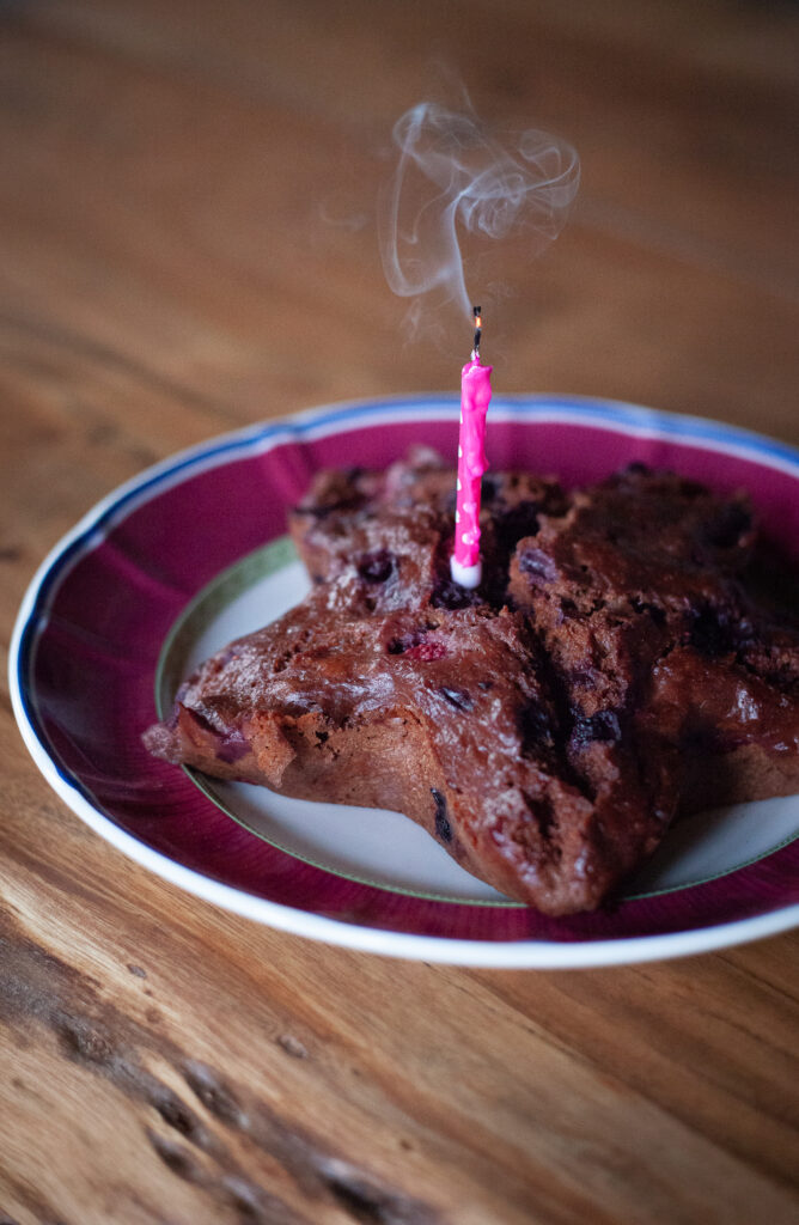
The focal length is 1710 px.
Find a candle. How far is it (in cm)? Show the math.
Location: (471, 465)
Edges: (464, 585), (477, 306)
Size in the image = √((477 − 464)² + (585 − 306)²) = 279 px
True size ≈ 6.0 cm
Depth = focal length × true size / size in the image = 1710 × 6.0 / 279 = 36.8 cm
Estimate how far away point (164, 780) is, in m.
0.381
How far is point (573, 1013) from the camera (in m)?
0.340
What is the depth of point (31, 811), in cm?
38.9
